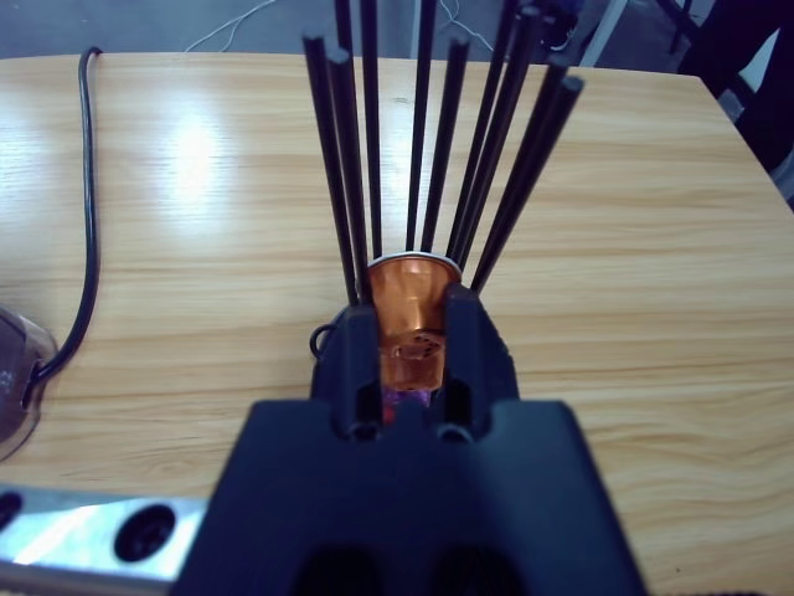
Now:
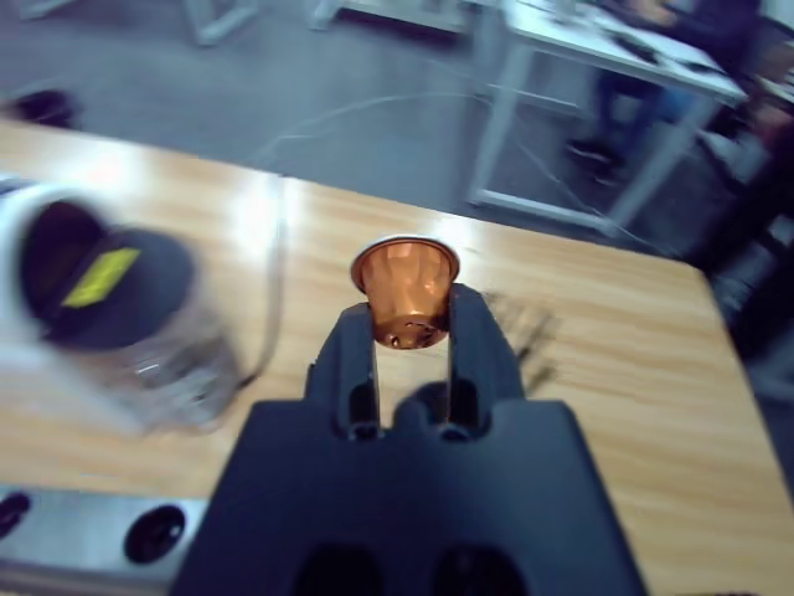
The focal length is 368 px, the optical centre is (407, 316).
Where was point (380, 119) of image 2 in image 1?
[282, 18]
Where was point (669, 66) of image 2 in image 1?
out of view
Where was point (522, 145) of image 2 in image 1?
[457, 18]
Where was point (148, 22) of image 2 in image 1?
out of view
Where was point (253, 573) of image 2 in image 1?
on the gripper
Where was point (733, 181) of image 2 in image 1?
[693, 22]
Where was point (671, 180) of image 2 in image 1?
[628, 32]
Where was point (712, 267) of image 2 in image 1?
hidden
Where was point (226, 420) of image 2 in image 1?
[28, 431]
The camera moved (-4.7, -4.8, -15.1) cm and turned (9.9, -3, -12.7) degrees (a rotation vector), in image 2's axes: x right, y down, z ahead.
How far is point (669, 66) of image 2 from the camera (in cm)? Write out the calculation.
Same point in image 1: out of view, so can't triangulate
Estimated depth: about 129.4 cm
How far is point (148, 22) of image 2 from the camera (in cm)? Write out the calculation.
Same point in image 1: out of view, so can't triangulate
Estimated depth: about 241.9 cm
